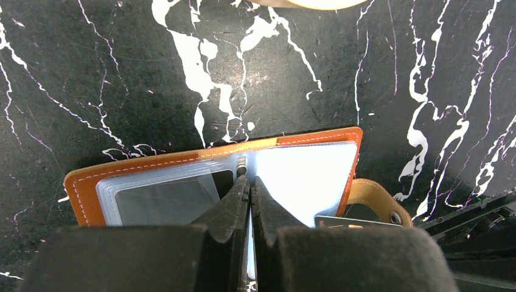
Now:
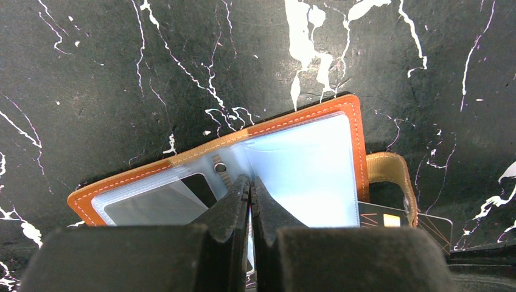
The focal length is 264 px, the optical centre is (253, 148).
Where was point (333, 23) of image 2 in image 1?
[227, 54]
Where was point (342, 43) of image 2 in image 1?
[239, 73]
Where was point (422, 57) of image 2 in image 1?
[316, 81]
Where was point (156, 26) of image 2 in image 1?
[23, 66]
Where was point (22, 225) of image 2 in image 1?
out of view
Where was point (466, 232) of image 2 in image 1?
hidden
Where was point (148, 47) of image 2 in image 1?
[16, 89]
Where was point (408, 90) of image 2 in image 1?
[309, 111]
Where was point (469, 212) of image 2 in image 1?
hidden
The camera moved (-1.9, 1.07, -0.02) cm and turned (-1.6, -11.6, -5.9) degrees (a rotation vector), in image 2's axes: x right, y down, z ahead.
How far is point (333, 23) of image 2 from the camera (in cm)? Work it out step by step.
Same point in image 1: (227, 54)
Lens distortion: small
Corrected for the turn = (227, 54) rotated by (1.6, 11.6, 5.9) degrees = (291, 46)
Parallax in x = 291 − 333 = -42 px
Pixels from centre = 291 − 253 = 38 px
Depth = (focal length × move right − pixels from centre × move ahead) / parallax = (264 × (-1.9) − 38 × (-0.02)) / (-42) = (-501.6 − (-0.76)) / (-42) = -500.84 / (-42) = 11.9 cm
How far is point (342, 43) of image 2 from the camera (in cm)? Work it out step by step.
Same point in image 1: (239, 73)
Lens distortion: small
Corrected for the turn = (239, 73) rotated by (1.6, 11.6, 5.9) degrees = (301, 66)
Parallax in x = 301 − 342 = -41 px
Pixels from centre = 301 − 253 = 48 px
Depth = (focal length × move right − pixels from centre × move ahead) / parallax = (264 × (-1.9) − 48 × (-0.02)) / (-41) = (-501.6 − (-0.96)) / (-41) = -500.64 / (-41) = 12.2 cm
